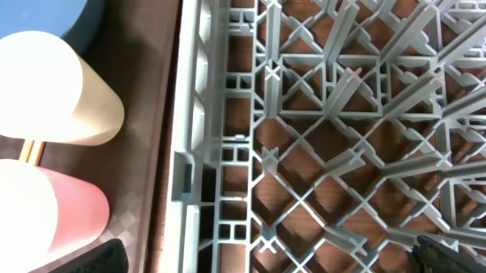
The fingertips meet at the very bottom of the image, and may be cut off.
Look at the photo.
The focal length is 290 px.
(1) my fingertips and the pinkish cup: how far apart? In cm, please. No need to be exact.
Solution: 16
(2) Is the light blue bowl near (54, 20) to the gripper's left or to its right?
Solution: left
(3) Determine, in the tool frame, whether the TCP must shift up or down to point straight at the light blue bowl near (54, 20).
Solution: up
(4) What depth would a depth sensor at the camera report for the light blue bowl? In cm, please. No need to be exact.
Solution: 29
